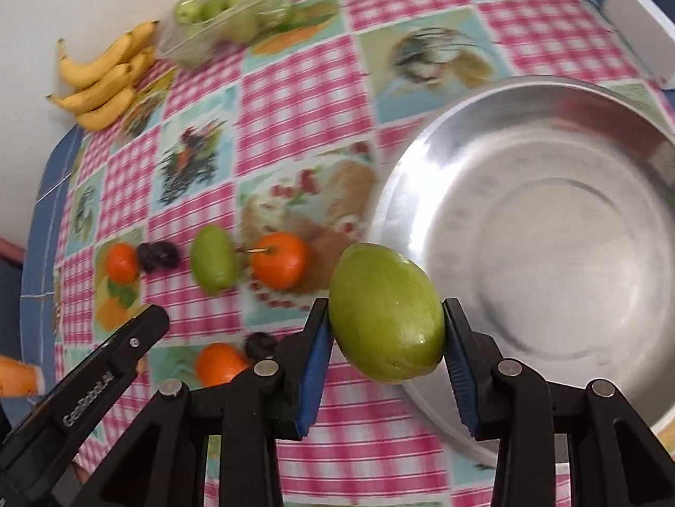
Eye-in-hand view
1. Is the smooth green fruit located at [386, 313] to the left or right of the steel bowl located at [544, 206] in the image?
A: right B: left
B
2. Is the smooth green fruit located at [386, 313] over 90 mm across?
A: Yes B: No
B
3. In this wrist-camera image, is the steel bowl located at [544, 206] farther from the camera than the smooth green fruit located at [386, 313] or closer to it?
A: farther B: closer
A
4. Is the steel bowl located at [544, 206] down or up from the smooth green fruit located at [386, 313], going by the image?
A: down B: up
B
